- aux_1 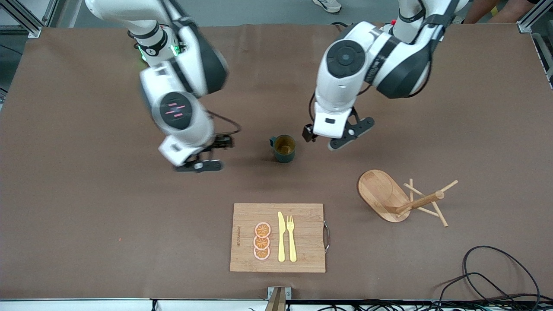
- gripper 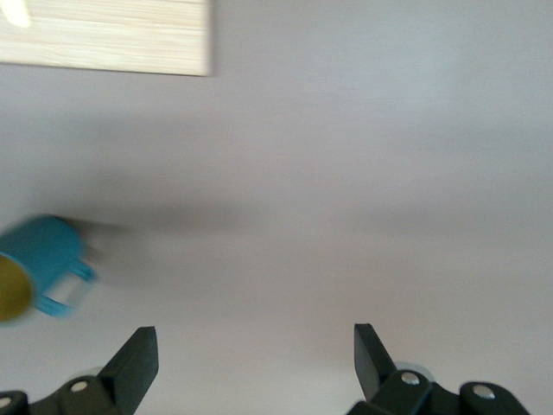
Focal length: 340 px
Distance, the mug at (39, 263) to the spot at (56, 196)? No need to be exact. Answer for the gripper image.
4 inches

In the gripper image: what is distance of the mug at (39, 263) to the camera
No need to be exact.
12 inches

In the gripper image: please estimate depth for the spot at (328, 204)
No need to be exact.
16 inches

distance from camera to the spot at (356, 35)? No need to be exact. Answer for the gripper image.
13 inches

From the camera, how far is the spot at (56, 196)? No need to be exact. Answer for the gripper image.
15 inches

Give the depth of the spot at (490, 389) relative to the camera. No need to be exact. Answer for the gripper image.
4 inches

